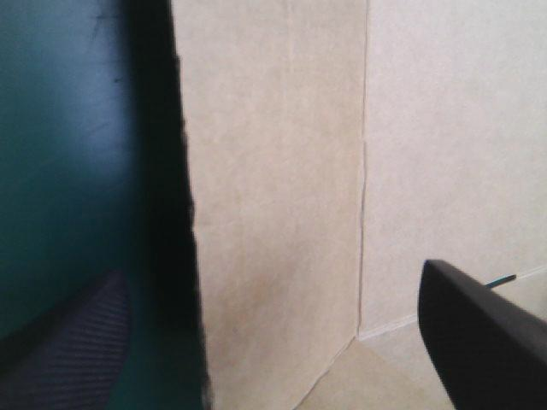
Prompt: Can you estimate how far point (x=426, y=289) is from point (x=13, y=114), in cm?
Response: 12.3 cm

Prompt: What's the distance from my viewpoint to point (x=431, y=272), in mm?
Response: 111 mm

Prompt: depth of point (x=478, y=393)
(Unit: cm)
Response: 9.1 cm

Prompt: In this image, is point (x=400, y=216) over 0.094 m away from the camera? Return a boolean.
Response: True

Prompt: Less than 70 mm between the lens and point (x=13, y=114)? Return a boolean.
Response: False

